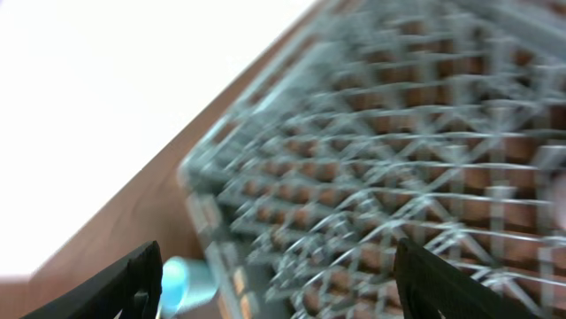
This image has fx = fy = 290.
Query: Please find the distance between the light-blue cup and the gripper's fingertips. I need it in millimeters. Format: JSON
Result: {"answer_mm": 413}
